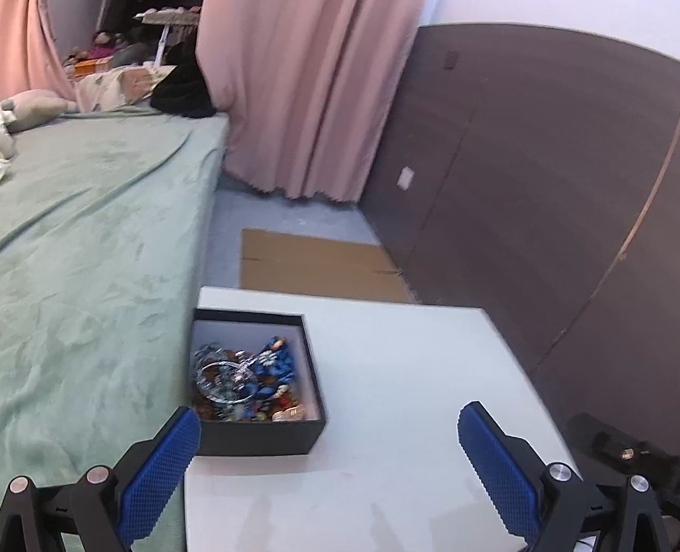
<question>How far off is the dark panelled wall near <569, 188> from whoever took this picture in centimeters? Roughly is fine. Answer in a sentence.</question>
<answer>Its depth is about 67cm.</answer>
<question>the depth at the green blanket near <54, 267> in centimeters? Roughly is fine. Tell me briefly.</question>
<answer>Maybe 32cm.</answer>
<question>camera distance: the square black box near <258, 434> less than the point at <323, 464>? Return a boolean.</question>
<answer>True</answer>
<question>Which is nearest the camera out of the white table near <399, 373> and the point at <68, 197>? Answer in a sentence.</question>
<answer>The closer one is the white table near <399, 373>.</answer>
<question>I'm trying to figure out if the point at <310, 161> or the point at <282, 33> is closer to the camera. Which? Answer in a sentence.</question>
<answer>It's the point at <282, 33>.</answer>
